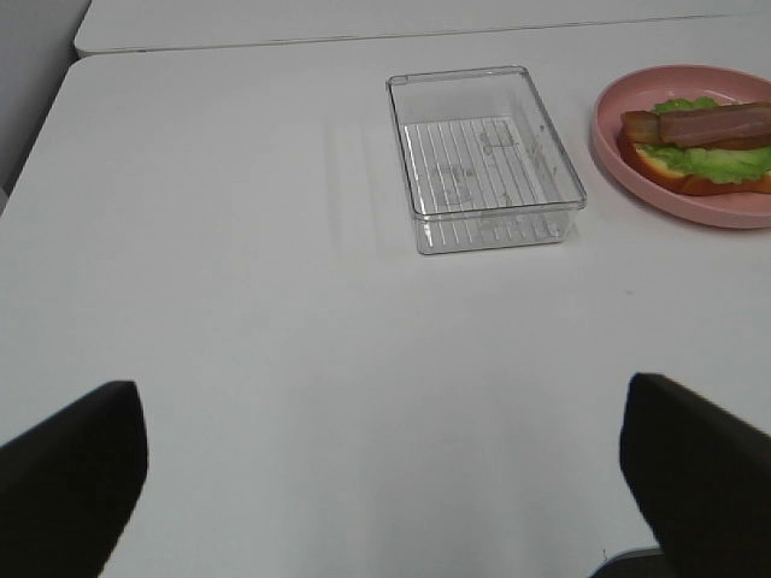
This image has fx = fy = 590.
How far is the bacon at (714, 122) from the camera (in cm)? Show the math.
True size ≈ 3.1 cm
Edge pixels: (713, 107), (717, 141)
Apparent size = √((717 - 713)² + (141 - 107)²) = 34 px
Depth = focal length × true size / apparent size = 590 × 3.1 / 34 = 53.8 cm
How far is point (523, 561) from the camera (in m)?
0.33
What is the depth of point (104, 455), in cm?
10.3
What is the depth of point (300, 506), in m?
0.35
